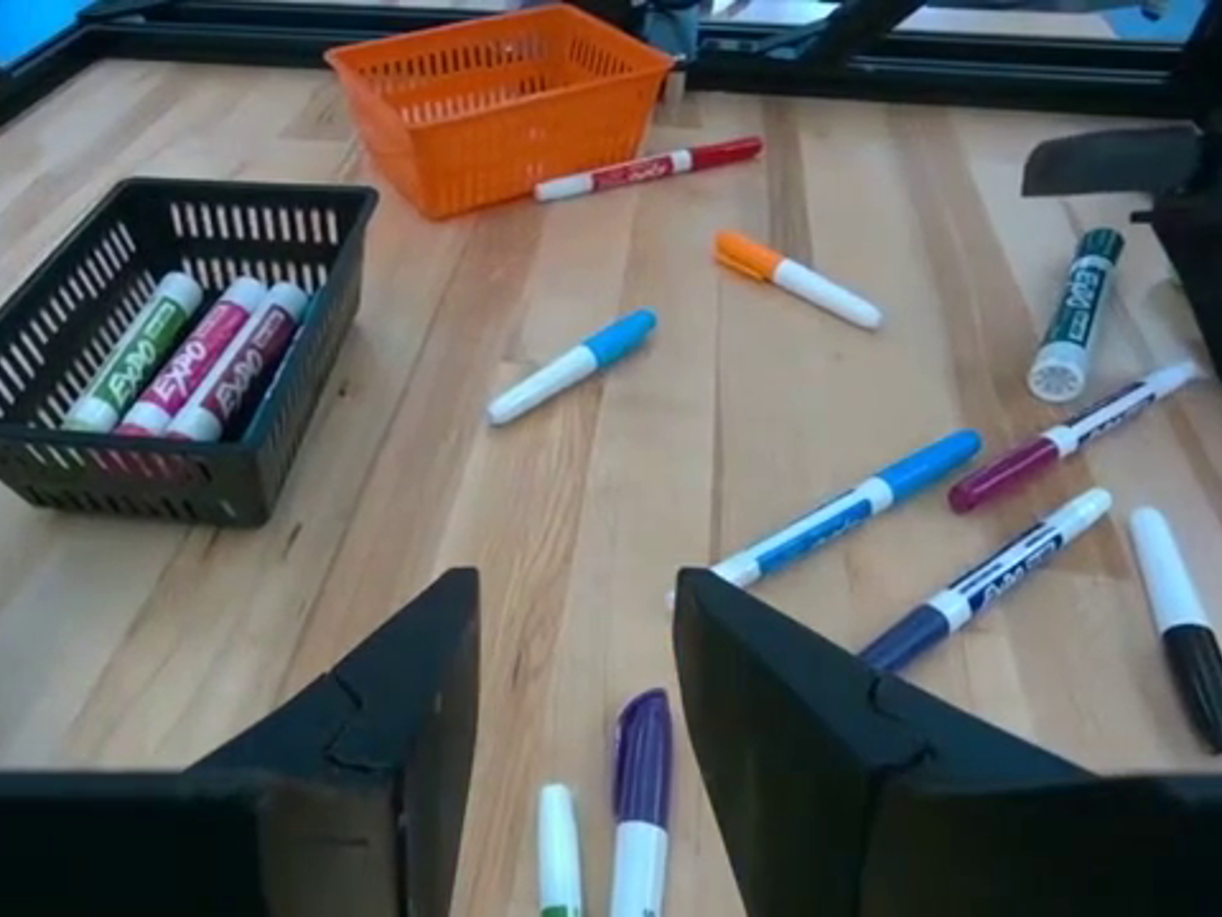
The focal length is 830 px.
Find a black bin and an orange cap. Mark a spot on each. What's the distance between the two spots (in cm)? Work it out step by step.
Black bin: at (222, 230), depth ≈ 34.9 cm
Orange cap: at (747, 255), depth ≈ 37.4 cm
Difference in the image plane ≈ 23.0 cm
Depth difference = 37.4 - 34.9 = 2.5 cm
Straight-line distance = √(difference in the image plane² + depth difference²) = √(23.0² + 2.5²) = 23.1 cm
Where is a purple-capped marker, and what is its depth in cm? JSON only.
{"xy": [645, 717], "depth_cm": 21.9}
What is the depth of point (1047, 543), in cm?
25.9
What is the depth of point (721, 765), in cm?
8.9
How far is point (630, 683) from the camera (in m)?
0.237
